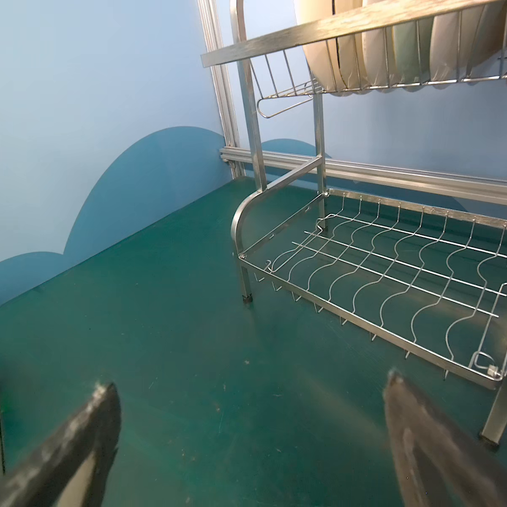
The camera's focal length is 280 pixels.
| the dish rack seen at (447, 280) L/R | right |
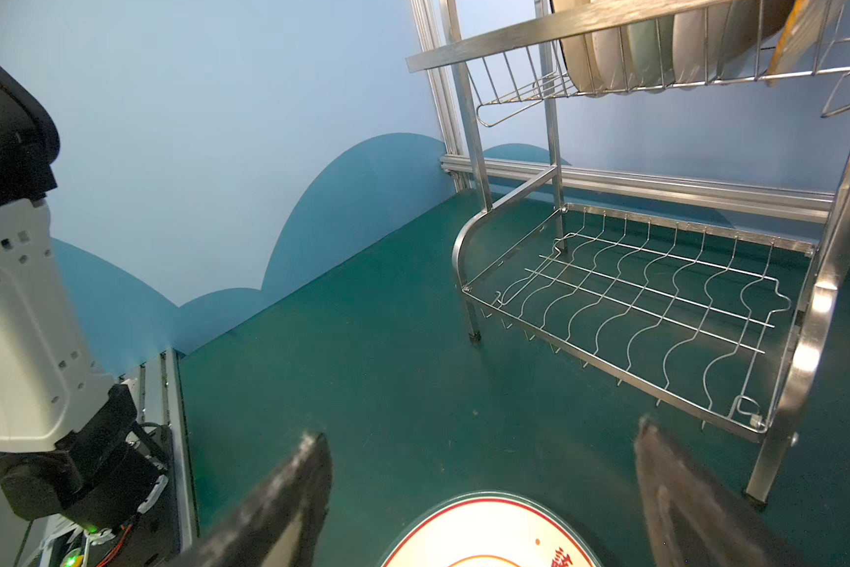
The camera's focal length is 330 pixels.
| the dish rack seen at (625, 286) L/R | right |
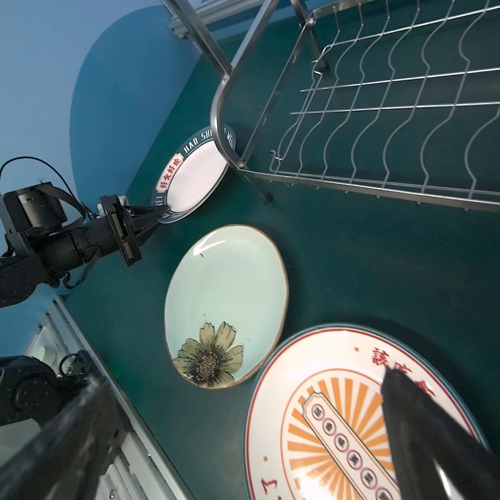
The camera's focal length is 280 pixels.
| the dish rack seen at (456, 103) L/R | right |
